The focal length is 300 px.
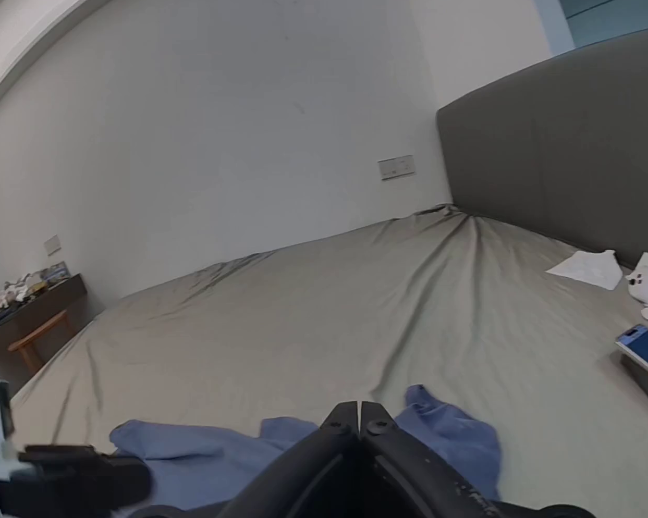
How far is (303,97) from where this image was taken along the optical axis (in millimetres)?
1296

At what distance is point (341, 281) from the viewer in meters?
0.83

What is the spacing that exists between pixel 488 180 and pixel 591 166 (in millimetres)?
524

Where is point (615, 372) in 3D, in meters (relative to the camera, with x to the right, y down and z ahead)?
(0.375, 0.145, 0.235)

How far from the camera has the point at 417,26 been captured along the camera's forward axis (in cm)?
117.9

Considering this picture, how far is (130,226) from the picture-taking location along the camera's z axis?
1.44 metres

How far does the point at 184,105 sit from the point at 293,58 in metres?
0.58

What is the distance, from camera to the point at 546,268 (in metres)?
0.55

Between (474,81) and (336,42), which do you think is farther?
(336,42)

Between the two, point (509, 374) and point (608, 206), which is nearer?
point (509, 374)

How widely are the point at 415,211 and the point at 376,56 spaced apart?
824 millimetres

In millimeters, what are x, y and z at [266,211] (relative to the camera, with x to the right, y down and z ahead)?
(-287, -232, 1440)

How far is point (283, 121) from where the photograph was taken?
1328 mm

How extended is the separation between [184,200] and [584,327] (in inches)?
63.67

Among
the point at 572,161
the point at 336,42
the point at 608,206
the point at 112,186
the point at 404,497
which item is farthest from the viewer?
the point at 112,186

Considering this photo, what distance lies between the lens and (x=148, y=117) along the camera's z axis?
129.3cm

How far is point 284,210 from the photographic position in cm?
143.8

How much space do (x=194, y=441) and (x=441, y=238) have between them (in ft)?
2.98

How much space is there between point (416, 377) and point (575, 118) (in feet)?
2.16

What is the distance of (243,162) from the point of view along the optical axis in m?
1.38

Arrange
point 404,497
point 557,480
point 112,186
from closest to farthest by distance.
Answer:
point 404,497
point 557,480
point 112,186

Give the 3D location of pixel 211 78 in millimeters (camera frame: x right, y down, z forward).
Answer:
(-583, -895, 1257)

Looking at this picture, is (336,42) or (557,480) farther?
(336,42)
